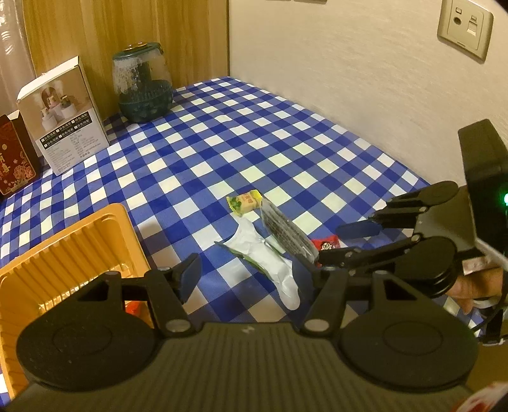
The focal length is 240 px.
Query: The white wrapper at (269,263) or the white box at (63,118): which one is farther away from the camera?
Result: white box
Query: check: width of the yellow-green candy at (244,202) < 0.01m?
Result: no
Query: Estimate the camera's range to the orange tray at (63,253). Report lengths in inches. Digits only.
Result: 7.8
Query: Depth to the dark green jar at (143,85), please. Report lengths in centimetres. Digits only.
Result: 39.5
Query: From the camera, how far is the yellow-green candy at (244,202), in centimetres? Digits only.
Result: 29.7
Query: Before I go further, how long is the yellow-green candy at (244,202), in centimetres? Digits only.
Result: 4.4
